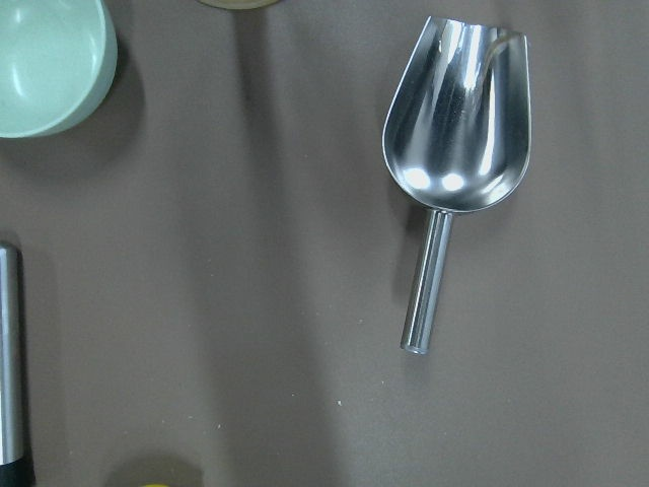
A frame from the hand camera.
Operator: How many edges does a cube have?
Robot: Twelve edges
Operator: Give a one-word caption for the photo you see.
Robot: Tabletop
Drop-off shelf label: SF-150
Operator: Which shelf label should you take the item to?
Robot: Shelf SF-150
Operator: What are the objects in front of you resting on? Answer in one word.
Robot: Table
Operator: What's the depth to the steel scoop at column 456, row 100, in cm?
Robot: Approx. 32.7 cm.
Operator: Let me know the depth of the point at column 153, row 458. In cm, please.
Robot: Approx. 37.4 cm.
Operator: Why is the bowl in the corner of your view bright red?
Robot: The bowl isn't red; it's a pale mint green.
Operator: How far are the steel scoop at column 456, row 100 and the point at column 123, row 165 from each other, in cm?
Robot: Approx. 25.7 cm.
